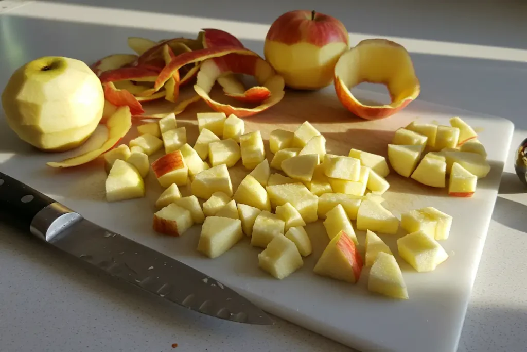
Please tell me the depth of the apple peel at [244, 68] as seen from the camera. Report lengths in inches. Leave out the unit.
27.5
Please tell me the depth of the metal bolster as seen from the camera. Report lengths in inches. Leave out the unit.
19.8
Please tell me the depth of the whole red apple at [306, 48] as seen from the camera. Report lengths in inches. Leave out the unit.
25.9
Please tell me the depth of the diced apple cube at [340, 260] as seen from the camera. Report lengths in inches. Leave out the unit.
19.1
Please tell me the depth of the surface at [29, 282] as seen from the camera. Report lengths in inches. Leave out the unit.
19.6
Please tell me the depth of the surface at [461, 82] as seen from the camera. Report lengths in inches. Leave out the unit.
29.1
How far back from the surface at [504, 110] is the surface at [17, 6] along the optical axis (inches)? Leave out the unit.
8.8
